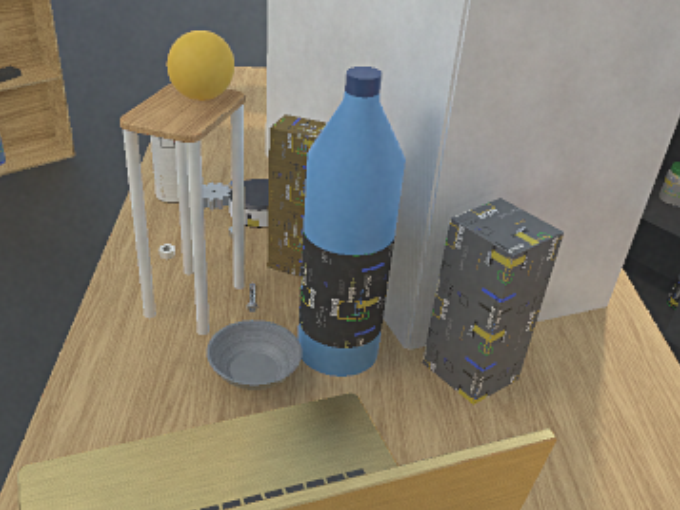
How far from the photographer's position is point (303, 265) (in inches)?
27.69

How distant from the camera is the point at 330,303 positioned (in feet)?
2.282

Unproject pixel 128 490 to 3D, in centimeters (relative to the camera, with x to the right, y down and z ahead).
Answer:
(-18.3, 20.4, 59.2)

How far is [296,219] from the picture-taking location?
2.763ft

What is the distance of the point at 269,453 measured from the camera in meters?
0.640

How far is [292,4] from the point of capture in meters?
0.933

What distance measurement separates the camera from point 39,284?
6.510 ft

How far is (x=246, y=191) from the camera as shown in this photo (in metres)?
0.985

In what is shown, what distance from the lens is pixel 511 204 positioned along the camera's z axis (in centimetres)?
69.8

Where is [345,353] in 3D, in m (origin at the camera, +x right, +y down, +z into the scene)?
(0.005, 0.100, 0.730)

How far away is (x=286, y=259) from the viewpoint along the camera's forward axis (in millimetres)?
879
